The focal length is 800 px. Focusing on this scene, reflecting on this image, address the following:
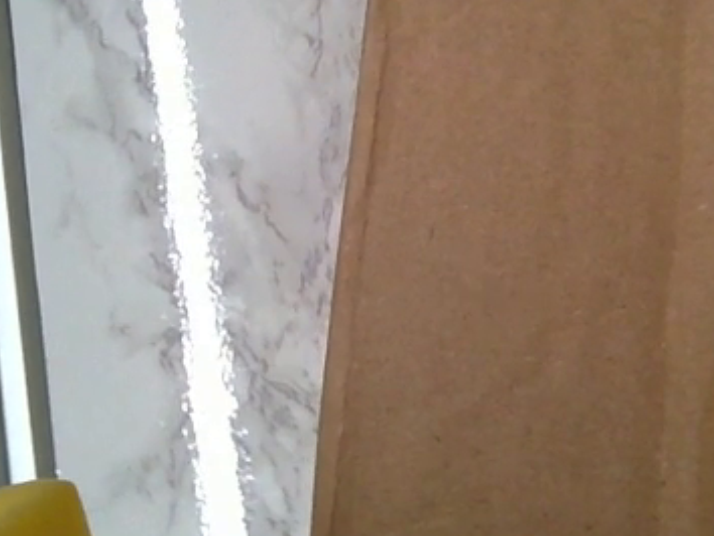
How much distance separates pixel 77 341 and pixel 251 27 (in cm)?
11.8

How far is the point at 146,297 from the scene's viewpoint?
272 millimetres

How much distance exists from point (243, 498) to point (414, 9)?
0.653 feet

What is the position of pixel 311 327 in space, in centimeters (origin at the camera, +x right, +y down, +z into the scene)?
(-1.4, 1.9, 26.2)

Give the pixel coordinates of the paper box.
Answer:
[571, 252]

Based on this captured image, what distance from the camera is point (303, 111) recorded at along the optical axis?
265 millimetres

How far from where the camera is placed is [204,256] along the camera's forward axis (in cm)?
26.9

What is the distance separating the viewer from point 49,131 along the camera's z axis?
0.920ft

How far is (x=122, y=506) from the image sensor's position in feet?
0.89

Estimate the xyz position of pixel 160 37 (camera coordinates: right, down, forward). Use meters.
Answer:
(-0.066, -0.079, 0.276)

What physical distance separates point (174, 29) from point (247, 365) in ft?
0.38

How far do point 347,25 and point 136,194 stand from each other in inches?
3.54

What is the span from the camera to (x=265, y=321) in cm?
26.4

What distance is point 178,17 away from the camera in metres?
0.28

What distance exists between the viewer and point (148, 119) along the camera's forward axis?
0.902 ft
